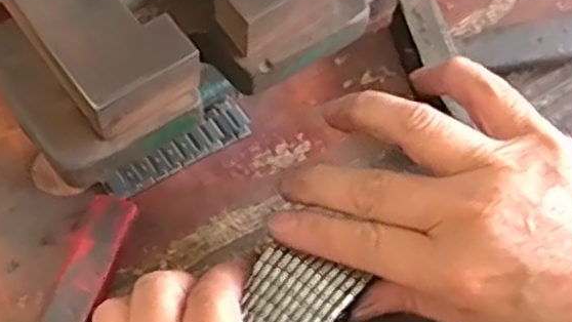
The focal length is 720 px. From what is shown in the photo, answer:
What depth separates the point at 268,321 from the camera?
285mm

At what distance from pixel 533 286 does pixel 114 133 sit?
154 millimetres

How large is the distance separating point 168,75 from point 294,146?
0.376 feet

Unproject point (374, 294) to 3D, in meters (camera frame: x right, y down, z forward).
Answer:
(0.036, 0.055, 0.298)

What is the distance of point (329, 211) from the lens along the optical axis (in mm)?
290

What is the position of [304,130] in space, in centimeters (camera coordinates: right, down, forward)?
(0.8, -1.4, 35.2)

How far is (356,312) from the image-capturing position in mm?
297

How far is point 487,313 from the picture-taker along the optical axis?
0.846 feet

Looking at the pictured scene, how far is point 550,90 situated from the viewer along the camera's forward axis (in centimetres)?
37.7

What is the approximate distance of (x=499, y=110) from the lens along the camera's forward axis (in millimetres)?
286

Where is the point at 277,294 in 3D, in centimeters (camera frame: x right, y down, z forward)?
(-0.4, 5.5, 29.1)

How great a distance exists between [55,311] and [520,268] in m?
0.18

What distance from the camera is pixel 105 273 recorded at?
295 mm

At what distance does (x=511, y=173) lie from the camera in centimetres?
26.8

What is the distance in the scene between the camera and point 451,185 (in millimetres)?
272

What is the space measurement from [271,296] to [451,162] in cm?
8.6
